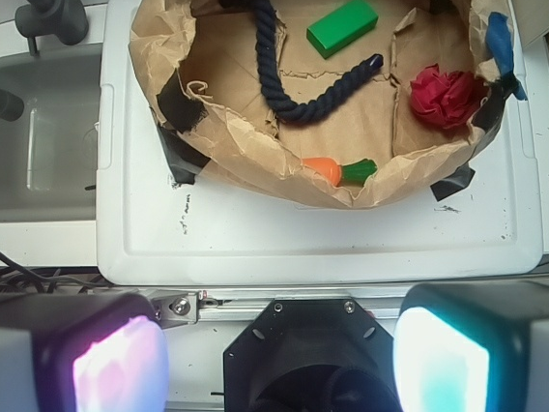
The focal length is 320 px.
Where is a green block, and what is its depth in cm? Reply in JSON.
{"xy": [350, 21], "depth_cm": 28.0}
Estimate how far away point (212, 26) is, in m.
0.293
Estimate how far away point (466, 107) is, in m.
0.244
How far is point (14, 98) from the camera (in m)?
0.251
